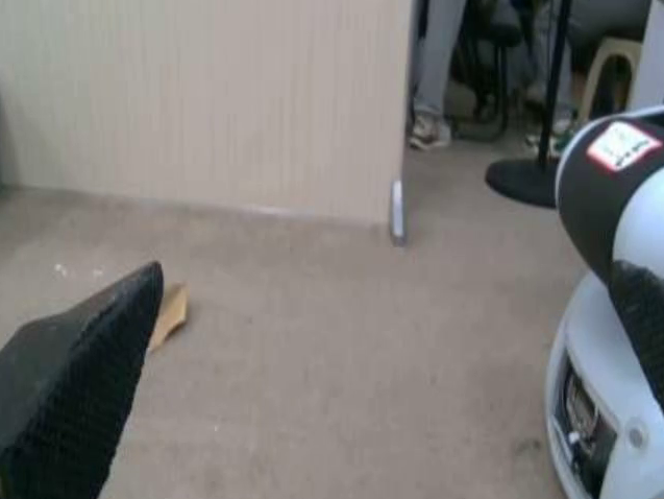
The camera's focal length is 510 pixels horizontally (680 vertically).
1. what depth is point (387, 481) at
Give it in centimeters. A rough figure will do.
74
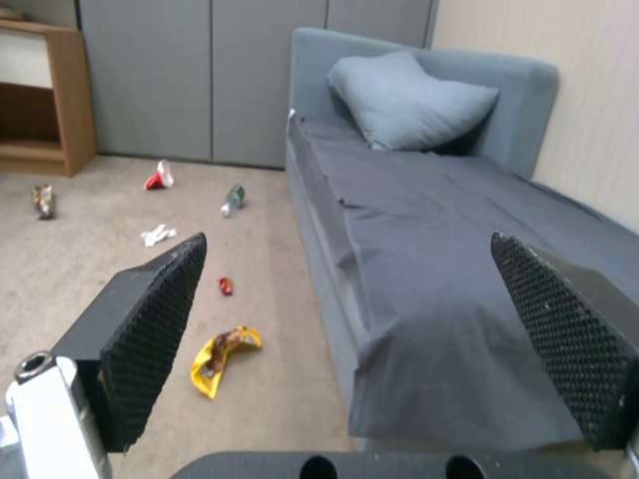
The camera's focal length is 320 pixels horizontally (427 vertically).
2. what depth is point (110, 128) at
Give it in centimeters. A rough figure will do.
155
